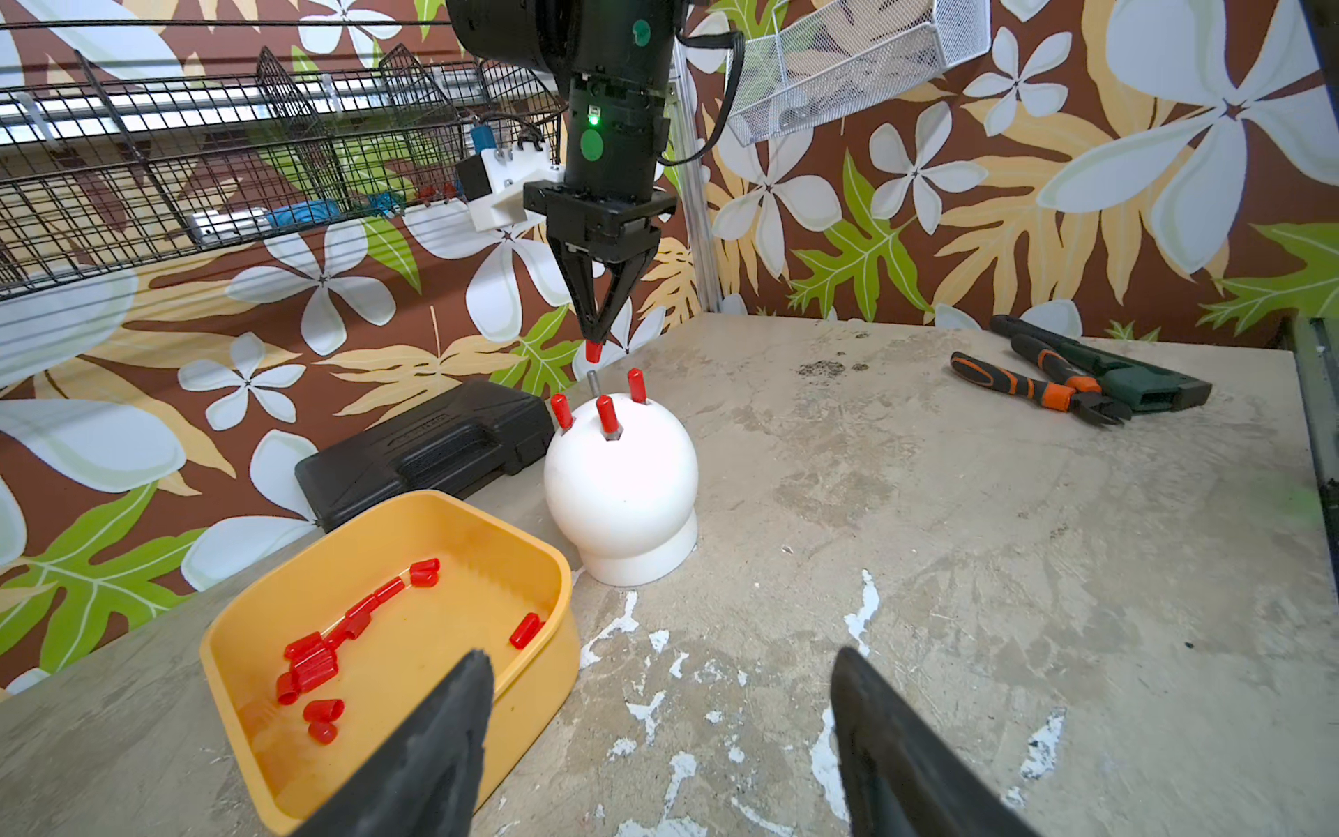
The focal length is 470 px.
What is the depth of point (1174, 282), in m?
0.501
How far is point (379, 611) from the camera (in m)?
0.376
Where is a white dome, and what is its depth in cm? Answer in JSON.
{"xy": [623, 478], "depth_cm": 30.8}
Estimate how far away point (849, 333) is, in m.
0.663
